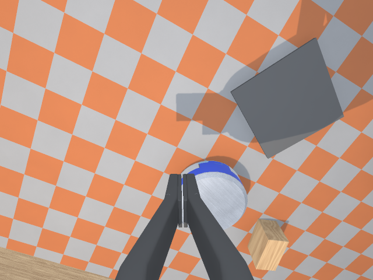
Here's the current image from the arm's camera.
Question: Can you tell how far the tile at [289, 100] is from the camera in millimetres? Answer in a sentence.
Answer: The distance between the lens and the tile at [289, 100] is 210 millimeters.

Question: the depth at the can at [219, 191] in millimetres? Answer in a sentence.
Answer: The camera sees the can at [219, 191] at a depth of 213 millimeters.

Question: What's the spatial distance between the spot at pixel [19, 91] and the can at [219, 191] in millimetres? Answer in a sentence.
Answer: As the crow flies, the spot at pixel [19, 91] to the can at [219, 191] is 235 millimeters.

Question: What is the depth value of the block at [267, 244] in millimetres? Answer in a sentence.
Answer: The camera depth at the block at [267, 244] is 243 millimeters.

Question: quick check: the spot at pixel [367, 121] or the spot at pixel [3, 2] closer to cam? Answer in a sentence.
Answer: Depth-wise, of the spot at pixel [367, 121] and the spot at pixel [3, 2], the nearer is the spot at pixel [3, 2].

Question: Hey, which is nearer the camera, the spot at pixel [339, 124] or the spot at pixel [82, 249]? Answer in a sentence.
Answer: Of the spot at pixel [339, 124] and the spot at pixel [82, 249], the one in front from the camera's view is the spot at pixel [339, 124].

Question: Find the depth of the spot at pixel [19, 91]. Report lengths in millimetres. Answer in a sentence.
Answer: From where the picture was taken, the spot at pixel [19, 91] is about 202 millimeters away.

